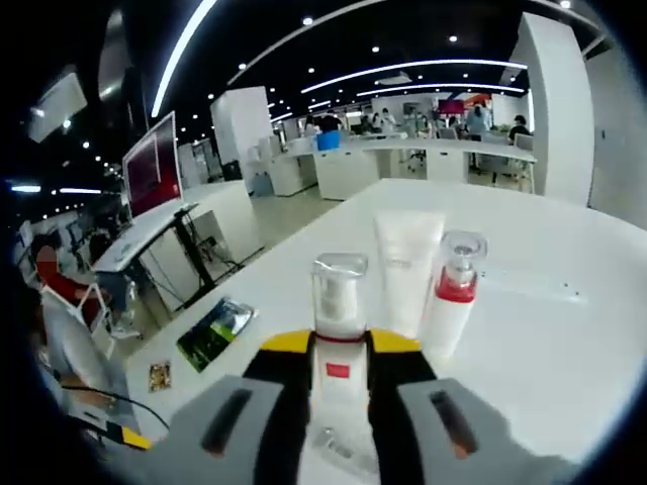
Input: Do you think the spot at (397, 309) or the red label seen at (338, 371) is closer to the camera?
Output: the red label seen at (338, 371)
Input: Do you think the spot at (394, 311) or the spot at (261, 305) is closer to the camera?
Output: the spot at (394, 311)
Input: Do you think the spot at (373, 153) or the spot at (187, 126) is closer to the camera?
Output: the spot at (373, 153)
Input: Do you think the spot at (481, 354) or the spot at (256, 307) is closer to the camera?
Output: the spot at (481, 354)
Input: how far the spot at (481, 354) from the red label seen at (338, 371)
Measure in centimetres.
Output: roughly 21.1 cm
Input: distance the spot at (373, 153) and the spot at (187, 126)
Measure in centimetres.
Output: roughly 535.8 cm
